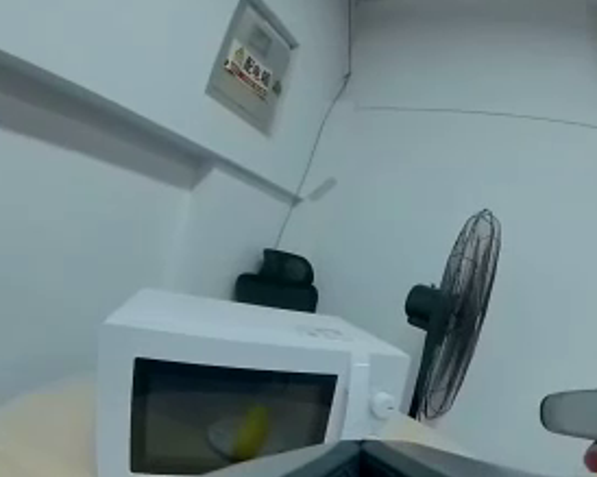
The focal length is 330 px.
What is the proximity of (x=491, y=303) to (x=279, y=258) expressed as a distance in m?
1.092

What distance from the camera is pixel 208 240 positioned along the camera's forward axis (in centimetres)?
148.6

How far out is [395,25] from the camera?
1.961m

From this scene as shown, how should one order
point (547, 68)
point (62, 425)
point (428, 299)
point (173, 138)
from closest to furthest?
point (62, 425), point (428, 299), point (173, 138), point (547, 68)

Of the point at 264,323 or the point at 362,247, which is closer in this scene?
the point at 264,323

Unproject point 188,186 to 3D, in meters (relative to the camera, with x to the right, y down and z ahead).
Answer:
(-0.484, -0.234, 1.452)

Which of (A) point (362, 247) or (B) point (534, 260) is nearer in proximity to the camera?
(B) point (534, 260)

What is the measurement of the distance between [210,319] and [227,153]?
1066mm

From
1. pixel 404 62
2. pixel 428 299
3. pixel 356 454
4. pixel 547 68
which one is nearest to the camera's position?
pixel 356 454

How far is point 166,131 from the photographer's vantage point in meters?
1.190

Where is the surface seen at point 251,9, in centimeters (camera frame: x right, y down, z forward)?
(-23.8, -105.0, 139.9)

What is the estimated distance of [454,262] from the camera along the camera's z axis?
1.064m

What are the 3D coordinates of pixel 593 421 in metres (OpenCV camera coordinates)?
(0.147, 0.090, 0.109)

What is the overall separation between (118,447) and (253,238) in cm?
137.9

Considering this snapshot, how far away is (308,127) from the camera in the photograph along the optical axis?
1895 millimetres

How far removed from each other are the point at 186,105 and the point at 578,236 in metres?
1.810

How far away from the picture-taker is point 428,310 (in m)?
1.069

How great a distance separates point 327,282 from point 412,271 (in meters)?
0.488

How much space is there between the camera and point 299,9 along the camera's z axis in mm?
1627

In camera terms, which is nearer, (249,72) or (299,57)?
(249,72)

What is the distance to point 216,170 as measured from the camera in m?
1.464

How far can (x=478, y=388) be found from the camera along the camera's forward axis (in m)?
1.341

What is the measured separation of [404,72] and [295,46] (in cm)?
67.9
